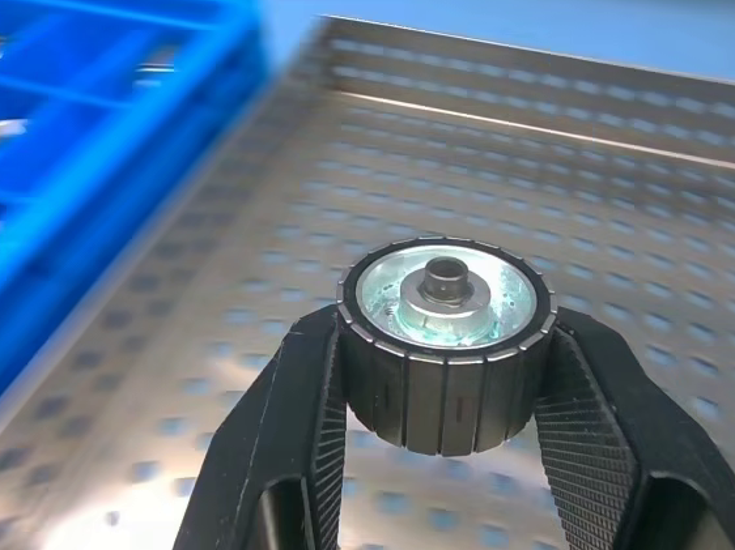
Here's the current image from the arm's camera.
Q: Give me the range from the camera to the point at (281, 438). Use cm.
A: around 6.3 centimeters
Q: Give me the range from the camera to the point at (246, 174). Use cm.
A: around 25.1 centimeters
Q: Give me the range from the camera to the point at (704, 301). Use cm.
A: around 22.2 centimeters
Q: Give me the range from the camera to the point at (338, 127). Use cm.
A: around 28.9 centimeters
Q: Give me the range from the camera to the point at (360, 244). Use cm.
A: around 24.5 centimeters
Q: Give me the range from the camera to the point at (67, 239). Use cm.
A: around 17.7 centimeters
